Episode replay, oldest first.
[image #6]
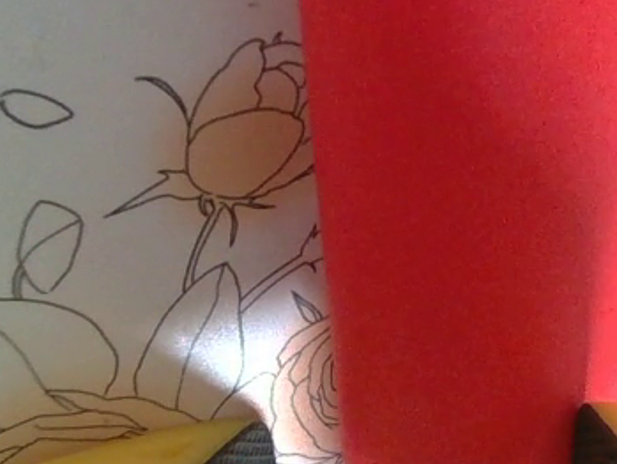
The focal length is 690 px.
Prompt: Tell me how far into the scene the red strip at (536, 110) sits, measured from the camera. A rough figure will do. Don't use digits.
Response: eight centimetres

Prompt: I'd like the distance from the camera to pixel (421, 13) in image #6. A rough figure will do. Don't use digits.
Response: seven centimetres

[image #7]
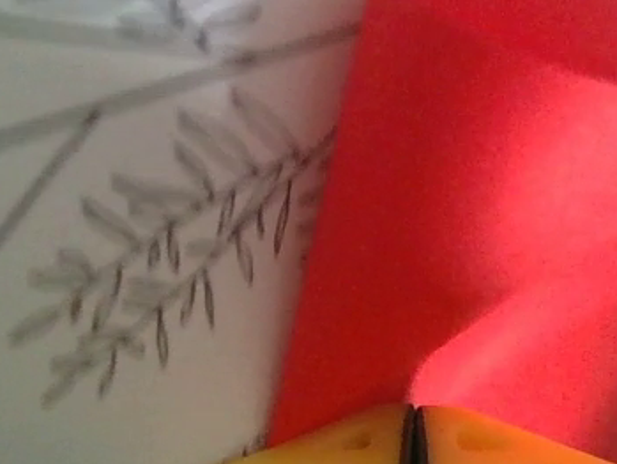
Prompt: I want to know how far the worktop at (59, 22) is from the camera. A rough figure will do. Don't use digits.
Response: five centimetres

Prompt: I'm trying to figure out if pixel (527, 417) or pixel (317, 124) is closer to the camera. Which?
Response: pixel (317, 124)

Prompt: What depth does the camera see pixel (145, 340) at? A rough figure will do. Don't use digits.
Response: seven centimetres

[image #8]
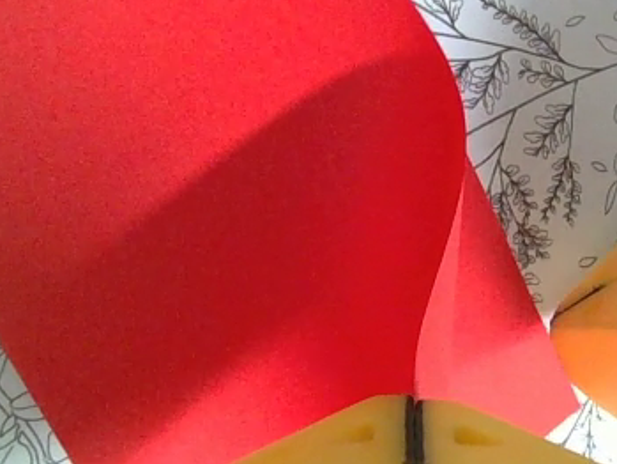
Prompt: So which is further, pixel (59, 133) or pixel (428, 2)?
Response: pixel (428, 2)

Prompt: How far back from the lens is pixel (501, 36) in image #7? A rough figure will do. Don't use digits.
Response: eight centimetres

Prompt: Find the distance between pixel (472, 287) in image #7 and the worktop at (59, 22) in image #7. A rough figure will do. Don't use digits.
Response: six centimetres

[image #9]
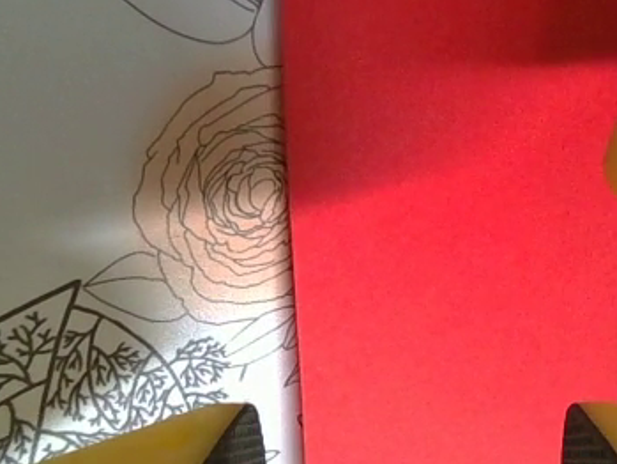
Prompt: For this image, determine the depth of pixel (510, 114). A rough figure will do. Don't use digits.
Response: thirteen centimetres

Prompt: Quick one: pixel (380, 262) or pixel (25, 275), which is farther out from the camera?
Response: pixel (380, 262)

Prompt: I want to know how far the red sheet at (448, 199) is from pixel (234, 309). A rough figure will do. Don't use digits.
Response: four centimetres

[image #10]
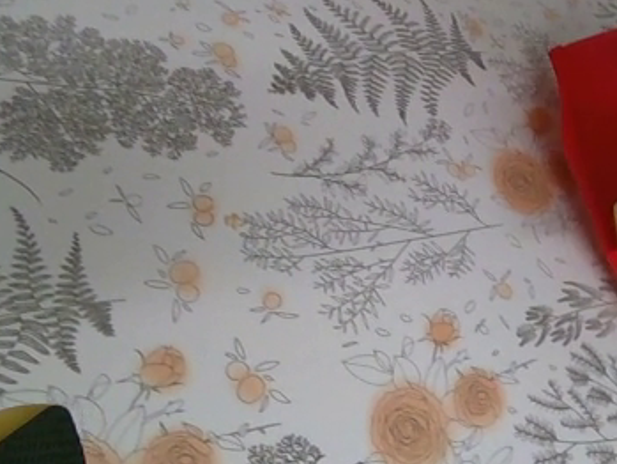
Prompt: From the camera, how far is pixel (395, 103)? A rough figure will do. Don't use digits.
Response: forty-one centimetres

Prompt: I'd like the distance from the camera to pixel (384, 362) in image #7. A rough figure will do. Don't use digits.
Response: nine centimetres

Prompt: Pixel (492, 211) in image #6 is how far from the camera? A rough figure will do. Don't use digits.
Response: eight centimetres

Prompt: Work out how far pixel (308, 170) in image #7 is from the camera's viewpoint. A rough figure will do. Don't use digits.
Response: seven centimetres

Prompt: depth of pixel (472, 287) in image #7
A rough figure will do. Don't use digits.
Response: ten centimetres

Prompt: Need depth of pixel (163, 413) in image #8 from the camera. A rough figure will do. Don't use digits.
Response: thirteen centimetres

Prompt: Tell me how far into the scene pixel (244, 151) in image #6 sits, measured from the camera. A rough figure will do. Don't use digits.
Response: eight centimetres

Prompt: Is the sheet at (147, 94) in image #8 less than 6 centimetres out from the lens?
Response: no

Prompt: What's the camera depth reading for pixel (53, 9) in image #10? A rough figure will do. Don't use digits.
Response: thirty-seven centimetres

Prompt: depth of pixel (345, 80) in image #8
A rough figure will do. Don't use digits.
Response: fourteen centimetres

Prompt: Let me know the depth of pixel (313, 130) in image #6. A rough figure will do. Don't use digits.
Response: eight centimetres

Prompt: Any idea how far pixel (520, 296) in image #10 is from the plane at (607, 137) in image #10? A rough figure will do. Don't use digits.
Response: twelve centimetres

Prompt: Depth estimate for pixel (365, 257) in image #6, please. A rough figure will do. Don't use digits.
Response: eight centimetres

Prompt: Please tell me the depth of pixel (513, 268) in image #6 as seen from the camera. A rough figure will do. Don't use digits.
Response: nine centimetres

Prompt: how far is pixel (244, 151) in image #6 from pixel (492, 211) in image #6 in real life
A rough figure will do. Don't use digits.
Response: three centimetres

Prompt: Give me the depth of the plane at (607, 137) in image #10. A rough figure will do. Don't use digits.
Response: forty-one centimetres

